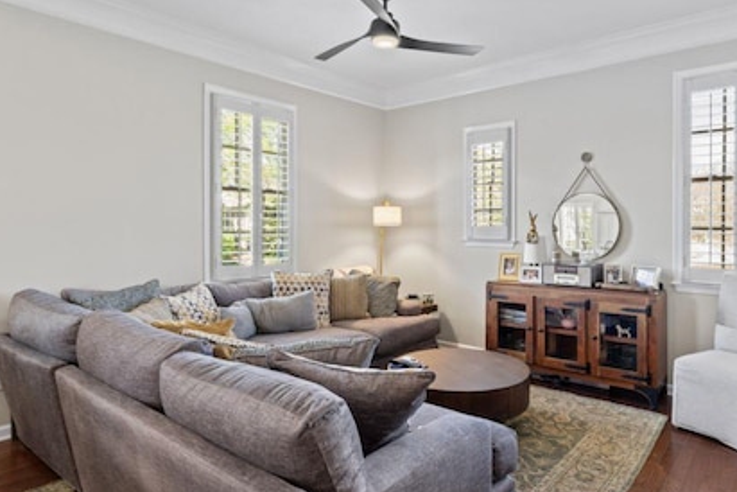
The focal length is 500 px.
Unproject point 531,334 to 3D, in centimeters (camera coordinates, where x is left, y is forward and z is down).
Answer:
(-145, 421, 78)

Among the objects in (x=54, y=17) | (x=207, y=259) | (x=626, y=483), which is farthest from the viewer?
(x=207, y=259)

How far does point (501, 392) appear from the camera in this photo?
2.81 meters

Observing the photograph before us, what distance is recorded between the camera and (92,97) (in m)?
3.93

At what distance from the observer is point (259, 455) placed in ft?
4.70

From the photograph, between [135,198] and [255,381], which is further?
[135,198]

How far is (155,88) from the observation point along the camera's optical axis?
13.9 ft

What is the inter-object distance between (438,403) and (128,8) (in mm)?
3613

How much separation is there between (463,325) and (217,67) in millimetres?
3399

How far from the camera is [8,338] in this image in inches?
126

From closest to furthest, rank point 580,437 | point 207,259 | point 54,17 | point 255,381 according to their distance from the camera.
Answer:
point 255,381
point 580,437
point 54,17
point 207,259

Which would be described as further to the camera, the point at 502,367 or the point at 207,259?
the point at 207,259

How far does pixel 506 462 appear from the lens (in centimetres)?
199

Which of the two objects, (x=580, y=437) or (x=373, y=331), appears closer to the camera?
(x=580, y=437)

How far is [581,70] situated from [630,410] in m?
2.94

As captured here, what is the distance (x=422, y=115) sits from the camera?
18.6 feet

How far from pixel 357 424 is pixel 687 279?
3333 millimetres

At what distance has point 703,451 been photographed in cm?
276

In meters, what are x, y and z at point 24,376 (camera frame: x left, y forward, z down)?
(1.73, 2.84, 0.67)

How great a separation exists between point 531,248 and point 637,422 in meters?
1.79

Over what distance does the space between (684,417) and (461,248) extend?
2.73 meters

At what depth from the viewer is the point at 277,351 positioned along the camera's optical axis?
1941 mm

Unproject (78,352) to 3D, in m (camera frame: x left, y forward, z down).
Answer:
(1.30, 2.50, 0.49)
